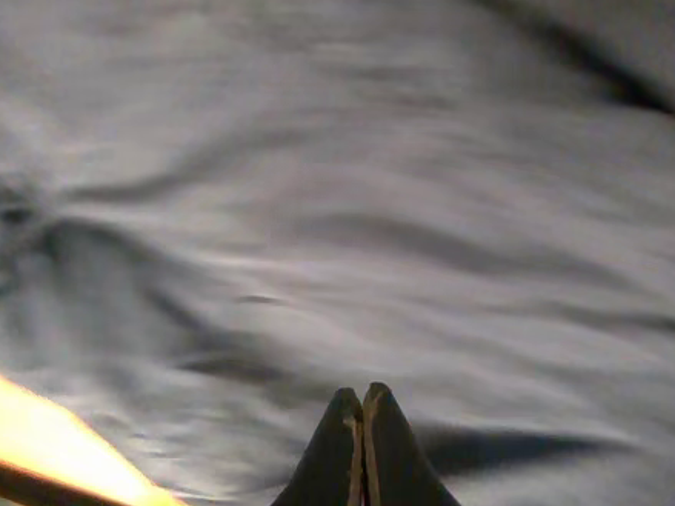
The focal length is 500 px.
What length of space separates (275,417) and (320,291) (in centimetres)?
6.9

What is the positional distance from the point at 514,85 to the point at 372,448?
0.11 metres

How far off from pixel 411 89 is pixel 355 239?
0.178ft

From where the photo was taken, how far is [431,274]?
0.17 meters

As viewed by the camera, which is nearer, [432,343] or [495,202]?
[495,202]

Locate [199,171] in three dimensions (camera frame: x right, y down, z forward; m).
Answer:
(-0.050, -0.030, 0.183)

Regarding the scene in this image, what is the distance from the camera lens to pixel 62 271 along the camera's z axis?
0.23 metres

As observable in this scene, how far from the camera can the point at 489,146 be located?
0.15m

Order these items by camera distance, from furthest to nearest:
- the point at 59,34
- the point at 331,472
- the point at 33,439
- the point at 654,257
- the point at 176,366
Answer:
the point at 33,439
the point at 176,366
the point at 59,34
the point at 654,257
the point at 331,472

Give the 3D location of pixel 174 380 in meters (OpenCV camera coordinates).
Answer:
(-0.072, 0.057, 0.226)

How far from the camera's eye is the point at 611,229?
0.15 m

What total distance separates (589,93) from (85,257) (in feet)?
0.66

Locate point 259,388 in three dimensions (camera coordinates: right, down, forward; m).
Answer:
(-0.034, 0.059, 0.219)

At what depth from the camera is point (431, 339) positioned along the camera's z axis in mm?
186

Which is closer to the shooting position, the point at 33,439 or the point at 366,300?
the point at 366,300

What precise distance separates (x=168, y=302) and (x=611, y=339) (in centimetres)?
17.1

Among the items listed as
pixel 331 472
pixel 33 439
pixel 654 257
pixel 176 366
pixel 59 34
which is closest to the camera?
pixel 331 472

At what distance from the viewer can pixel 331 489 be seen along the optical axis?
59 mm

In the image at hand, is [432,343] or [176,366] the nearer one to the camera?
[432,343]

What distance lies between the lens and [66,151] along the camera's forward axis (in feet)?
0.65

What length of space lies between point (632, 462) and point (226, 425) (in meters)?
0.17

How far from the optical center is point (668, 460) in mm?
185

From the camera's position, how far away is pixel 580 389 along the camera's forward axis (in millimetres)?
179
